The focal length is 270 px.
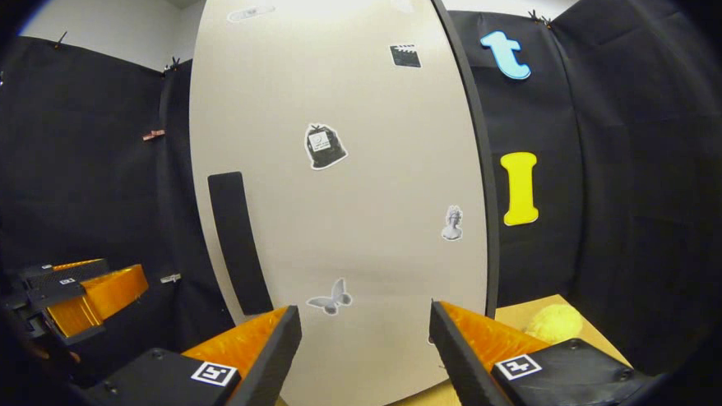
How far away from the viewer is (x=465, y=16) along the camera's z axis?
0.69 m

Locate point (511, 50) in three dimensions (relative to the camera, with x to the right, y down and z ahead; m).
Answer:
(0.549, -0.613, 0.681)

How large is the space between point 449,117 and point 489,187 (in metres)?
0.11

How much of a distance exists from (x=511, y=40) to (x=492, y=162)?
0.56m

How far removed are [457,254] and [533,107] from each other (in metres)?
0.75

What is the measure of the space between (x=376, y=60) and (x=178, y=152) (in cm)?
89.4

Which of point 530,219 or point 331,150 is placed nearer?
point 331,150

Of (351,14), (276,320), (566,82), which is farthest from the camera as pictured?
(566,82)

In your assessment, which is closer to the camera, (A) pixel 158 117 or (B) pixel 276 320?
(B) pixel 276 320

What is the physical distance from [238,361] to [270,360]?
0.01 m

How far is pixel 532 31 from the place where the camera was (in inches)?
26.02

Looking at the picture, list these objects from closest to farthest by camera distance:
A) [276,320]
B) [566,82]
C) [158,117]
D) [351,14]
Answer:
1. [276,320]
2. [351,14]
3. [566,82]
4. [158,117]

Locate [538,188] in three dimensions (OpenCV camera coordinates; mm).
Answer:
(591, -46, 735)

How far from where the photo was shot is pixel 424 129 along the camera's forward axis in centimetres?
29.1

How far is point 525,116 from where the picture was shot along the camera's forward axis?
2.335 ft

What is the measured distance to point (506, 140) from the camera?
2.405 feet

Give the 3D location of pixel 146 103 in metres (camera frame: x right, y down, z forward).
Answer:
(-0.906, -0.461, 0.757)

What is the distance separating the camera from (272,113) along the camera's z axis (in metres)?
0.25

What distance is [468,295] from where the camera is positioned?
324 millimetres

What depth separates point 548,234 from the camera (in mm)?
745

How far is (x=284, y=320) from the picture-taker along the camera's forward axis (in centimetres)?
12.4

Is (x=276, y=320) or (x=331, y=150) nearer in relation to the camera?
(x=276, y=320)

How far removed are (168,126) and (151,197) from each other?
0.32m
